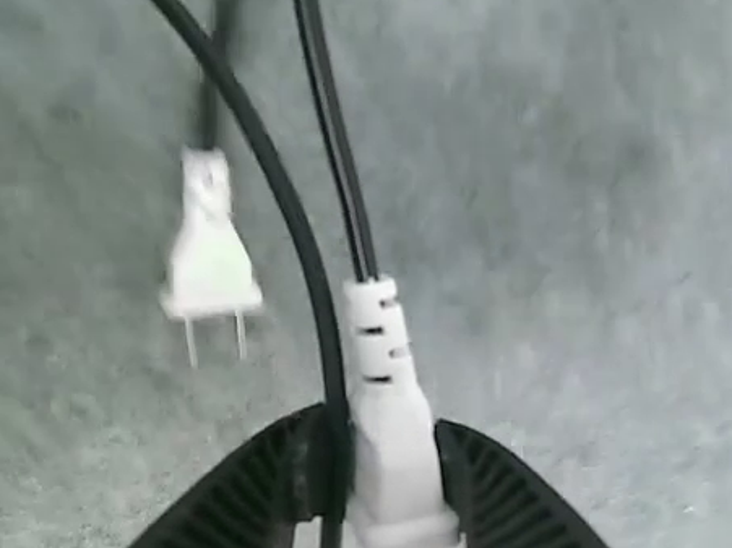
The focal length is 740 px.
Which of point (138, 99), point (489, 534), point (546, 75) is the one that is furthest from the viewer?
point (546, 75)

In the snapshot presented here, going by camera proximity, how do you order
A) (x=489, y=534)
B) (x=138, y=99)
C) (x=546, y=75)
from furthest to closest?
(x=546, y=75), (x=138, y=99), (x=489, y=534)

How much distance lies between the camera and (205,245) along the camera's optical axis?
0.642ft

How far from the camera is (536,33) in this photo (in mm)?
215

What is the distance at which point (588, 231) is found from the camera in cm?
25.0

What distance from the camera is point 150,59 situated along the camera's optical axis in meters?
0.176

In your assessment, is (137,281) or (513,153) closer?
(137,281)

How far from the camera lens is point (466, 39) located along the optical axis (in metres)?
0.206

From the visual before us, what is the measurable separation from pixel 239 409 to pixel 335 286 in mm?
46

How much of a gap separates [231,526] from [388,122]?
133 millimetres

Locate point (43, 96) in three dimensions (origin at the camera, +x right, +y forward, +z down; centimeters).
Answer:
(-7.2, 17.0, -3.9)

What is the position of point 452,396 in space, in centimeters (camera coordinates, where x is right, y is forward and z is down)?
(3.0, 25.1, 4.2)

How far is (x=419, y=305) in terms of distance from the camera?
0.762 ft

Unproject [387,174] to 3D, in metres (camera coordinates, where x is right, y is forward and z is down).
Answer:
(0.006, 0.210, -0.028)

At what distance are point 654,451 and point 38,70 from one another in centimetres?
27.1

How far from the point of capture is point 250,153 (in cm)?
19.3

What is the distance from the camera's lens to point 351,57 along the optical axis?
195 mm

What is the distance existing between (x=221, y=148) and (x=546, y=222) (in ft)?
0.361

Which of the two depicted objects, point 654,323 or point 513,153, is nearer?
point 513,153

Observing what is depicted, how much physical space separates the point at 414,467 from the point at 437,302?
0.119 m

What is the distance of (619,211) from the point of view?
0.253m

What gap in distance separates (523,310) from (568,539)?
0.527 feet

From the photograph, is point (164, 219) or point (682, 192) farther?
point (682, 192)
